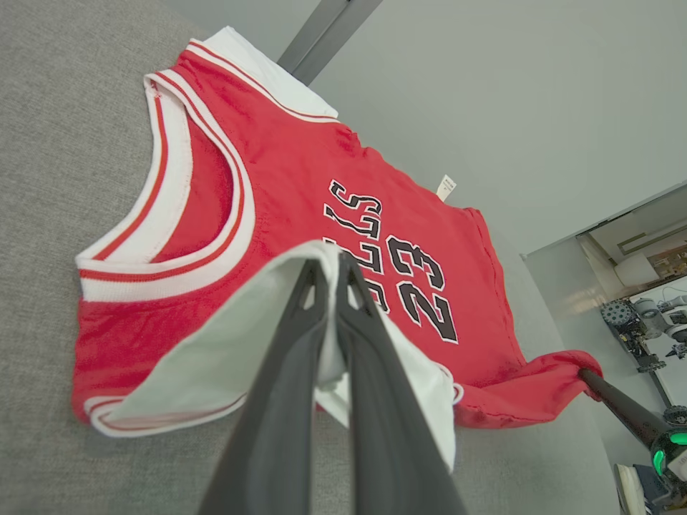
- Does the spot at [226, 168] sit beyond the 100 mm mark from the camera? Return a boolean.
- True
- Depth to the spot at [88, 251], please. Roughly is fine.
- Approximately 140 mm
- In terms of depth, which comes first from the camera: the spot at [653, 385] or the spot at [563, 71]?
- The spot at [563, 71]
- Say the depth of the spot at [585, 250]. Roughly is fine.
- Approximately 3998 mm
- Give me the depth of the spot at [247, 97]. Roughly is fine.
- Approximately 260 mm
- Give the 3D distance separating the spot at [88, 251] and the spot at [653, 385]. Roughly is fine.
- Approximately 4250 mm
